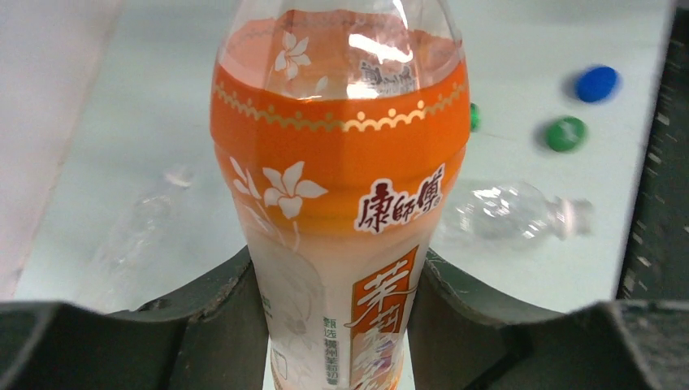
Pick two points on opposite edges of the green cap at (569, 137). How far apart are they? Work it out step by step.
Physical span ≈ 2.7 cm
Edge pixels: (554, 123), (578, 146)
Span in pixels = √((578 - 554)² + (146 - 123)²) = 33 px
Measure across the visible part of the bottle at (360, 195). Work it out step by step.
Physical span ≈ 4.6 cm
Edge pixels: (232, 195), (444, 195)
Span in pixels = 444 - 232 = 212 px
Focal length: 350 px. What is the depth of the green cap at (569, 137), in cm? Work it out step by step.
Distance = focal length · physical span / span in pixels = 350 · 2.7 / 33 = 28.6 cm
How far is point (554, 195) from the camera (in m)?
0.298
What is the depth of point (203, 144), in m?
0.440
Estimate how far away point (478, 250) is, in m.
0.309
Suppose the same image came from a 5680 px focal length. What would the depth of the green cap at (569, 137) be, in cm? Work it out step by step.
Distance = focal length · physical span / span in pixels = 5680 · 2.7 / 33 = 464.7 cm
